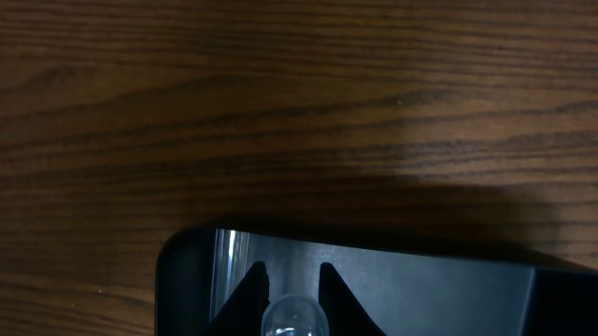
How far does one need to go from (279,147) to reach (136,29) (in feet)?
0.318

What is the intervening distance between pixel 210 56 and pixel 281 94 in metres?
0.042

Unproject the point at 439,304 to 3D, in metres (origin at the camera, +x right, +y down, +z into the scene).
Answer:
(0.076, 0.071, 0.157)

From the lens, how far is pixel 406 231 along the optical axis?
0.516 feet

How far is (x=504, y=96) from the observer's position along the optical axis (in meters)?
0.148

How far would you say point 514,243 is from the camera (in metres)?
0.155

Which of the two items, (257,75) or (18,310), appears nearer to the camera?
(257,75)

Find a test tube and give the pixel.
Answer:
(293,316)

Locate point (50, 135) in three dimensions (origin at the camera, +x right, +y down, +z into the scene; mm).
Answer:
(-135, -18, 166)

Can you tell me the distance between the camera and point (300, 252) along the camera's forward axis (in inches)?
6.23

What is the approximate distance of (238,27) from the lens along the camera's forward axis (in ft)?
0.501

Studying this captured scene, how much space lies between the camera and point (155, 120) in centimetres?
16.1

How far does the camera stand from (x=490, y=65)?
0.147 metres

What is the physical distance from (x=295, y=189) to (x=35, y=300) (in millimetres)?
171

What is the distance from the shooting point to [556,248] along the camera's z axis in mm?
154

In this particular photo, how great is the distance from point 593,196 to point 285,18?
0.585 ft
